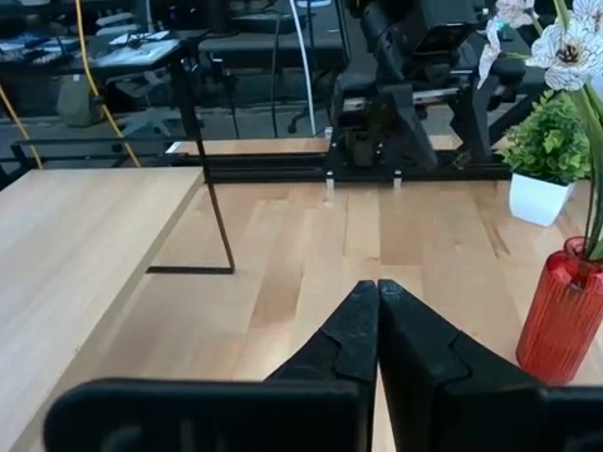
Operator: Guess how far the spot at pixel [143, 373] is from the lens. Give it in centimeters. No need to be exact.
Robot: 40 cm
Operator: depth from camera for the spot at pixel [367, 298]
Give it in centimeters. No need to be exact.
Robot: 9 cm
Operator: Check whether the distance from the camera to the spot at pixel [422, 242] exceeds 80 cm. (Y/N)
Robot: N
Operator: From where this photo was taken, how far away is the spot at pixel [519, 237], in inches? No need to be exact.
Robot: 20 in
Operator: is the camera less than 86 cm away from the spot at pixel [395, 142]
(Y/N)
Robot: Y
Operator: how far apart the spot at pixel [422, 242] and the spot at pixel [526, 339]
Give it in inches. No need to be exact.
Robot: 8 in
